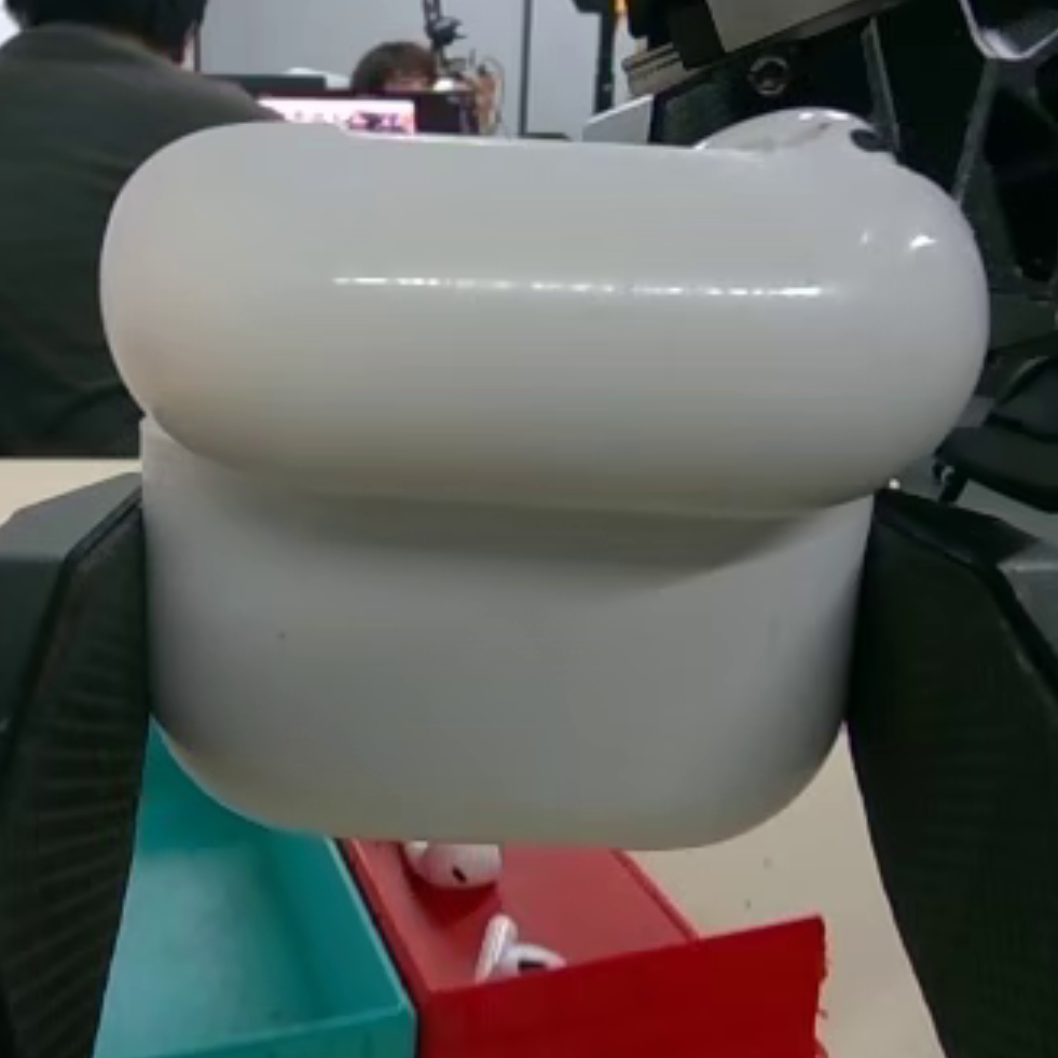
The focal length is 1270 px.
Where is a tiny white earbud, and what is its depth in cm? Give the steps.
Pixel: (454, 868)
Edge pixels: (408, 864), (498, 868)
Size in pixels = sqrt((498 - 408)^2 + (868 - 864)^2) = 90 px
True size: about 2.1 cm
Distance from the camera = focal length * true size / size in pixels = 1270 * 2.1 / 90 = 29.6 cm
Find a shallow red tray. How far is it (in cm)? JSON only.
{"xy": [664, 1030], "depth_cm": 22.0}
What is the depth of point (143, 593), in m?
0.091
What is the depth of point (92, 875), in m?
0.077
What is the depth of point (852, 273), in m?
0.075
